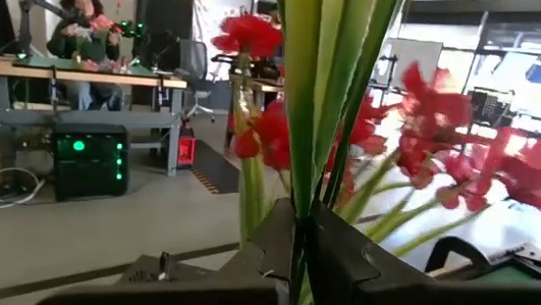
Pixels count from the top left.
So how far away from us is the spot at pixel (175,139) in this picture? 274.6 centimeters
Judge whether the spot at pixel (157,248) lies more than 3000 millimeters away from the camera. no
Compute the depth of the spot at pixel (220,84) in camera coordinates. 446.7 centimeters
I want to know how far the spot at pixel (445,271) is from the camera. 60.0 centimeters
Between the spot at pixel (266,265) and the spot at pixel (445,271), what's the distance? 65.8 centimeters
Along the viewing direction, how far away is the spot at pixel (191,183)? 273.7 centimeters
